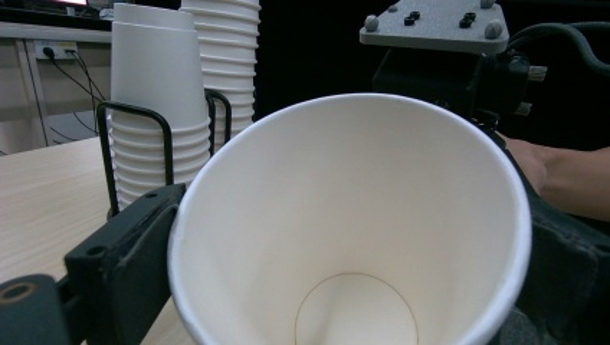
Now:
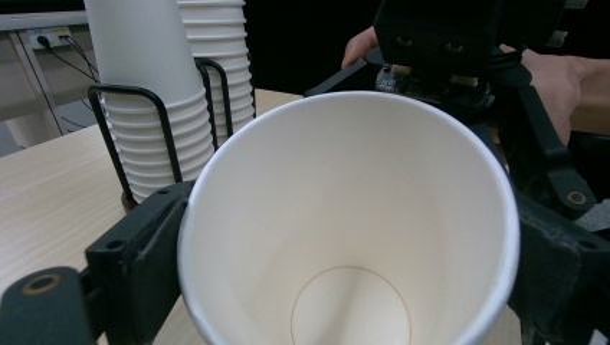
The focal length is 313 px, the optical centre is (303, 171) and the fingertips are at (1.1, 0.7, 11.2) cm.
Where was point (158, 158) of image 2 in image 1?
[155, 180]
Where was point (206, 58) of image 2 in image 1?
[215, 90]
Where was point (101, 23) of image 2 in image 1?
[125, 46]
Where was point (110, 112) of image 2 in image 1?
[114, 129]
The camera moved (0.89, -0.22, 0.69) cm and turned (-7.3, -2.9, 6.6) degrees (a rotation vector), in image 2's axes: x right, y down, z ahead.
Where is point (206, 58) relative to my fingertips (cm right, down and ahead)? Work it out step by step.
Same point in image 1: (215, 90)
Lens distortion: small
Corrected for the turn = (215, 90) rotated by (7.3, 2.9, -6.6) degrees = (217, 58)
Shift in x = 217 − 206 = 11 px
Pixels from centre = 217 − 303 = -86 px
Depth = (focal length × move right − pixels from centre × move ahead) / shift = (313 × 0.89 − (-86) × 0.69) / 11 = (278.57 − (-59.34)) / 11 = 337.91 / 11 = 30.7 cm
Right of the camera = (x − centre x) × depth / focal length = (206 − 303) × 30.7 / 313 = -9.5 cm
Down from the camera = (y − centre y) × depth / focal length = (58 − 171) × 30.7 / 313 = -11.1 cm
Offset = (right, down, depth) − fingertips = (-9.5, -11.1, 30.7) − (1.1, 0.7, 11.2) = (-10.6, -11.8, 19.5) cm
Between the fingers? no
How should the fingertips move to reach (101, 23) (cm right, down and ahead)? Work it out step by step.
Same point in image 1: (125, 46)
Lens distortion: small
Corrected for the turn = (125, 46) rotated by (7.3, 2.9, -6.6) degrees = (120, 23)
Shift in x = 120 − 101 = 19 px
Pixels from centre = 120 − 303 = -183 px
Depth = (focal length × move right − pixels from centre × move ahead) / shift = (313 × 0.89 − (-183) × 0.69) / 19 = (278.57 − (-126.27)) / 19 = 404.84 / 19 = 21.3 cm
Right of the camera ≈ -13.9 cm
Down from the camera ≈ -10.2 cm
Offset = (right, down, depth) − fingertips = (-13.9, -10.2, 21.3) − (1.1, 0.7, 11.2) = (-15.0, -10.9, 10.1) cm
Between the fingers? no
